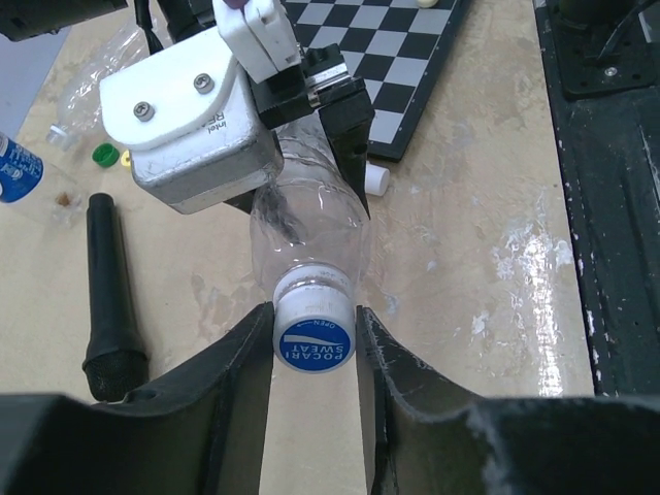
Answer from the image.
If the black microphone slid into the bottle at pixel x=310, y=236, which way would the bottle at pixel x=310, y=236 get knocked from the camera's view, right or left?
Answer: right
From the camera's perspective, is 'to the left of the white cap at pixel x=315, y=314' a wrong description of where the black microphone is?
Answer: no
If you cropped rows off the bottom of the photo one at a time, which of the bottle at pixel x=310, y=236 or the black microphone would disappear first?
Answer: the black microphone
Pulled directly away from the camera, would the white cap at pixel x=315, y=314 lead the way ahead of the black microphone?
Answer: no
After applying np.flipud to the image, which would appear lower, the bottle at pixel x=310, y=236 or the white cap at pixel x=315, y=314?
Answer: the bottle
